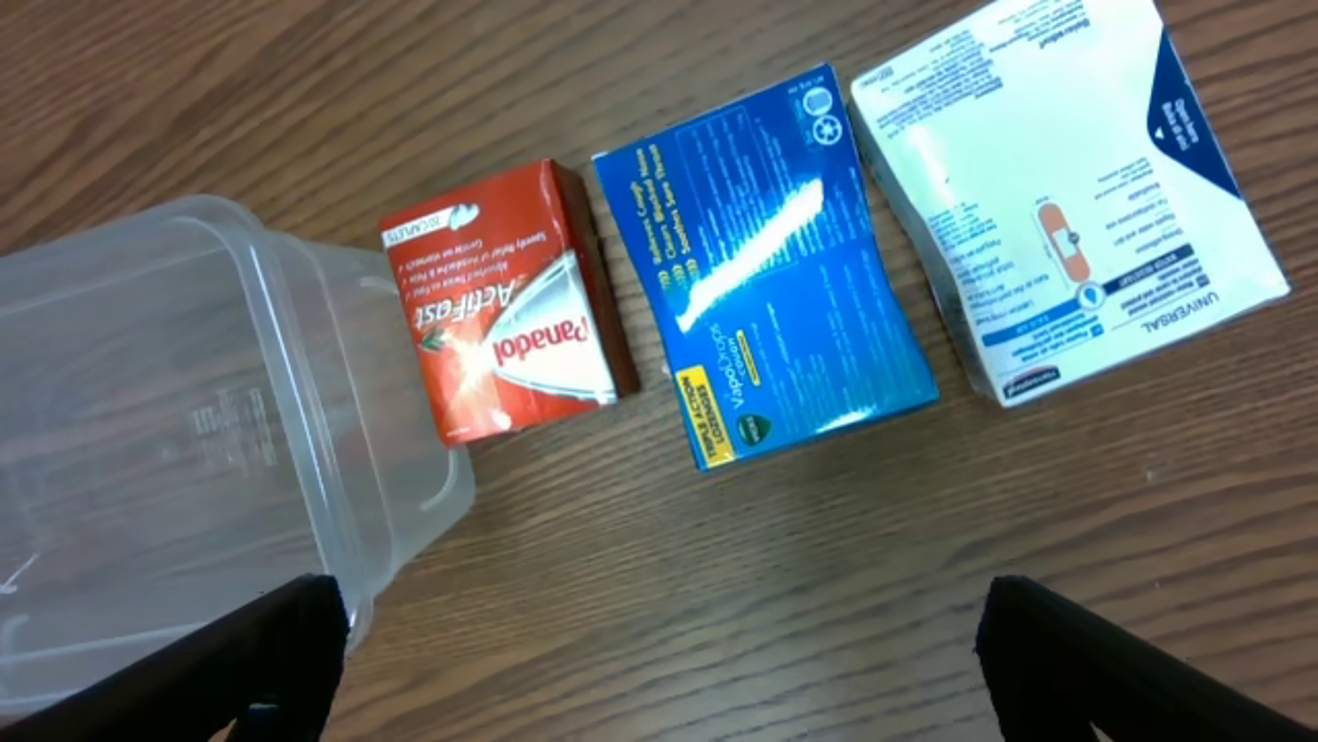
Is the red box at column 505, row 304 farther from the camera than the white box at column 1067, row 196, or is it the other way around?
The red box.

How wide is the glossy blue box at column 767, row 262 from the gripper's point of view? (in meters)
0.072 m.

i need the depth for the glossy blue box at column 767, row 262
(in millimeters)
211 mm.

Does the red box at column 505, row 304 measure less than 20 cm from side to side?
Yes.

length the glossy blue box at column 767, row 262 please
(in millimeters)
109 mm.

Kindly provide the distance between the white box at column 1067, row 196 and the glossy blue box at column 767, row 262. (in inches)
3.4 in.

